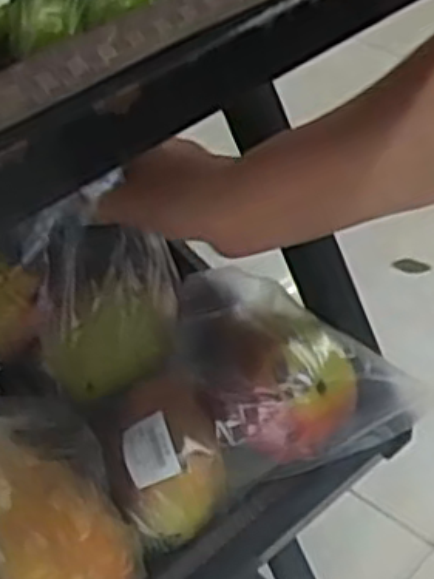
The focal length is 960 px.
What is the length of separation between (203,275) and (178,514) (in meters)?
0.167

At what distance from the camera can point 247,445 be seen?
54.4 centimetres

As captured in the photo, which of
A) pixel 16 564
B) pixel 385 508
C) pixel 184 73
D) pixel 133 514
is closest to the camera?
pixel 184 73

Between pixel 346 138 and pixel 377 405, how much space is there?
183 millimetres

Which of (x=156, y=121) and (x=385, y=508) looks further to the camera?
(x=385, y=508)

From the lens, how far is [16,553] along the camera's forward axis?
0.486m

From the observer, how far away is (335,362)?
0.592 meters

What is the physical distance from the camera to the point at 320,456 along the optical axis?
1.871 ft

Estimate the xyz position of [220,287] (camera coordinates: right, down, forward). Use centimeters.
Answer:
(0.2, -0.1, 63.7)

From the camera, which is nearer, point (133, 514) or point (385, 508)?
point (133, 514)

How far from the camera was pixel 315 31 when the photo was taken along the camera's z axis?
335 mm

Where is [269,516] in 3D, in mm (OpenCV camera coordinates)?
(31, 135, 566)

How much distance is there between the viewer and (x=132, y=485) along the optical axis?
1.819ft

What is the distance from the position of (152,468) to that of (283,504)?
85mm

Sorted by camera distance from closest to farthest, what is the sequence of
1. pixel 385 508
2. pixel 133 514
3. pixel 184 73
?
pixel 184 73, pixel 133 514, pixel 385 508

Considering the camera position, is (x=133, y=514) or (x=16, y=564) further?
(x=133, y=514)

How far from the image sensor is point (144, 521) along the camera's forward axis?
553mm

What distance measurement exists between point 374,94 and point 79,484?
0.247 m

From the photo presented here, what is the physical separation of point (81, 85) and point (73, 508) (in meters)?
0.282

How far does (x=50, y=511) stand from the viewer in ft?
1.611

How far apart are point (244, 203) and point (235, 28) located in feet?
0.644

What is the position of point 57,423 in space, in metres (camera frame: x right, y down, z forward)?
(-0.092, 0.078, 0.551)

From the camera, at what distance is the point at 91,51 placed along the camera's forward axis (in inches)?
11.28
